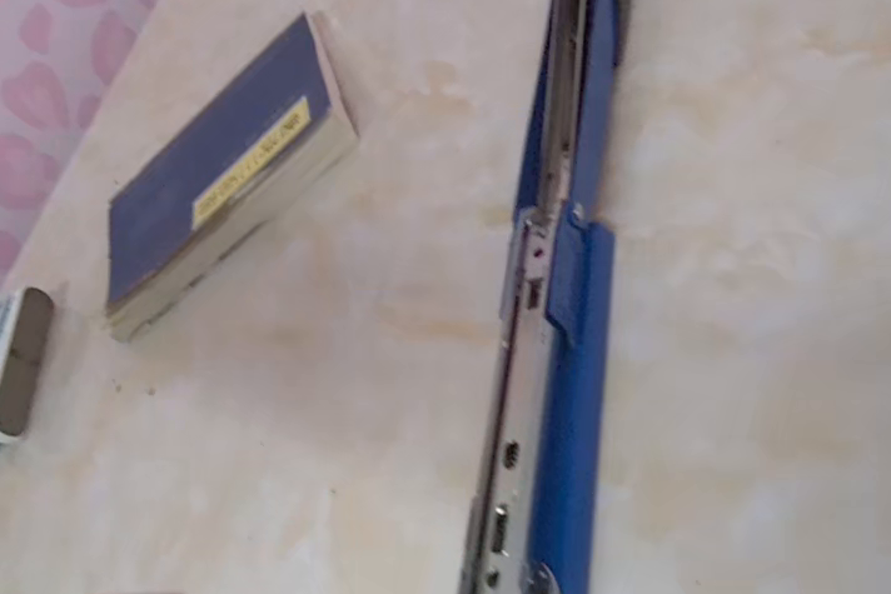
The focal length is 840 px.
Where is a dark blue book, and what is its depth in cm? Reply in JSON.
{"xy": [268, 135], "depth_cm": 47.5}
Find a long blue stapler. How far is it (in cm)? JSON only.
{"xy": [534, 500], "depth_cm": 26.6}
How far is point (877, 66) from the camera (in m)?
0.278
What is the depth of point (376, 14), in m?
0.490
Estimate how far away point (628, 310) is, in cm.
29.7
